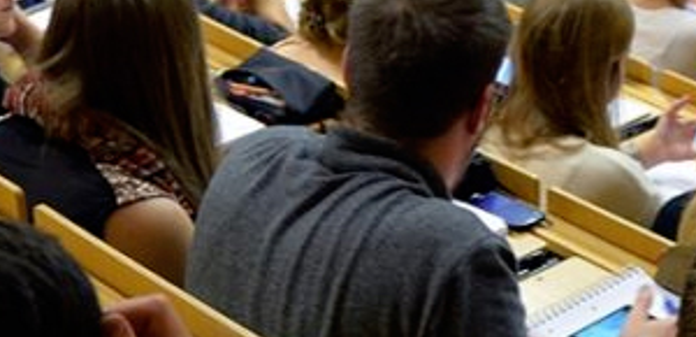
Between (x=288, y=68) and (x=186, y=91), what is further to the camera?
(x=288, y=68)

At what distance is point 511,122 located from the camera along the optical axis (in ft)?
12.1

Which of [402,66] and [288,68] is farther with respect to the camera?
[288,68]

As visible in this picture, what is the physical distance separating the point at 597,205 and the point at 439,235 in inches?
52.4

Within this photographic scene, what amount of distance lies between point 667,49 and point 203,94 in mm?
2042

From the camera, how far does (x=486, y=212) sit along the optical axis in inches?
131

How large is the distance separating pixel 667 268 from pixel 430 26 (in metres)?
0.87

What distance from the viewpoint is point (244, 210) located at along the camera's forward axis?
8.20 ft

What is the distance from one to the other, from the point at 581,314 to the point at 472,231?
759 millimetres

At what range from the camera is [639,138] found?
415 centimetres

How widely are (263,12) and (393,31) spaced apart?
2183 millimetres

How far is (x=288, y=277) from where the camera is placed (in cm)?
243

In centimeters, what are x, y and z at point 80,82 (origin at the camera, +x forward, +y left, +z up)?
(294, 45, 15)

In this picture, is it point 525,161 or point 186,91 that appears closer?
point 186,91

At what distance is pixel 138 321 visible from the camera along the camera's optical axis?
5.87ft

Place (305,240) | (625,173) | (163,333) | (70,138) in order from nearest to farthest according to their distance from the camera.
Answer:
(163,333), (305,240), (70,138), (625,173)

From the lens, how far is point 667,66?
4748 millimetres

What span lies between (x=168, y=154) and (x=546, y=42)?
1.01 m

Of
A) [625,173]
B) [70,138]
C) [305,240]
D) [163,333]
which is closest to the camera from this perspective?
[163,333]

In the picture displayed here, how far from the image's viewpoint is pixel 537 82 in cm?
364

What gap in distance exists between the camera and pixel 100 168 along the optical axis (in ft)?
9.47

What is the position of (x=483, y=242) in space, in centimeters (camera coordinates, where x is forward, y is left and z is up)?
(224, -17, -9)

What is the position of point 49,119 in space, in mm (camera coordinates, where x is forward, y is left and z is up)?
(2944, 504, 82)
